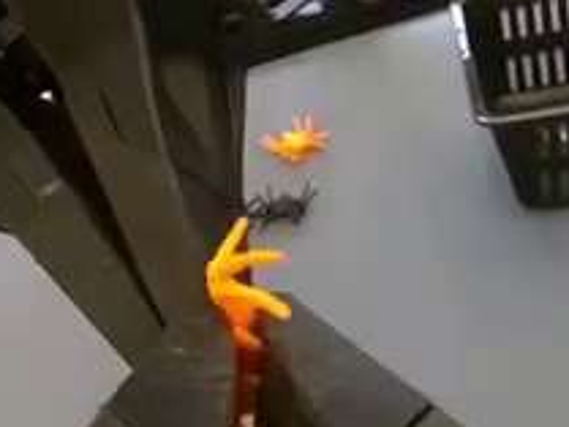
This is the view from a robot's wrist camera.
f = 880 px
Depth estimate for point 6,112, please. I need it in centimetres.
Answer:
13.9
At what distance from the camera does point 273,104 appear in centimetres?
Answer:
48.8
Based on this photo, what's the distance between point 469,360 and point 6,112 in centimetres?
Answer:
21.6
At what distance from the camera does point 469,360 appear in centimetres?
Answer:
31.5
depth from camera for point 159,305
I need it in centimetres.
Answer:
13.0
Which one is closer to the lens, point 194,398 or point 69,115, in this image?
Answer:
point 194,398
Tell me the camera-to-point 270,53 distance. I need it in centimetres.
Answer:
52.6
